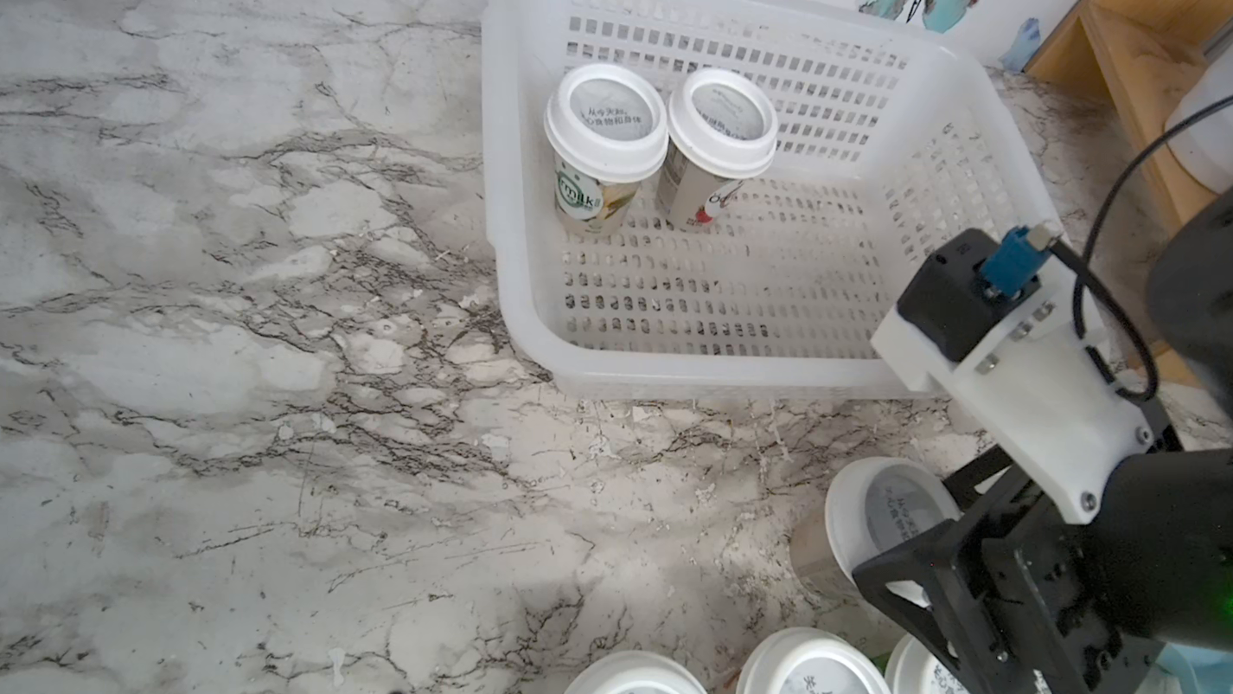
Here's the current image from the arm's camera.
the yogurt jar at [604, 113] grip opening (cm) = 6.5
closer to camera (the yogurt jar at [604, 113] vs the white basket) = yogurt jar
